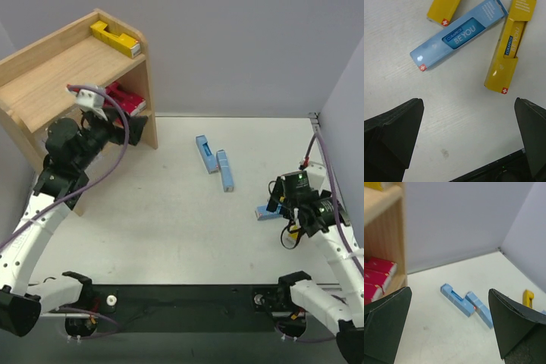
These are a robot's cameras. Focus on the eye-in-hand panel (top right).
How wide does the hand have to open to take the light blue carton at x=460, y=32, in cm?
It measures about 4.1 centimetres.

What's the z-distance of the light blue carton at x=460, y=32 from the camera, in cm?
Roughly 27.5 centimetres.

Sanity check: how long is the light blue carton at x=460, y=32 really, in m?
Approximately 0.171 metres.

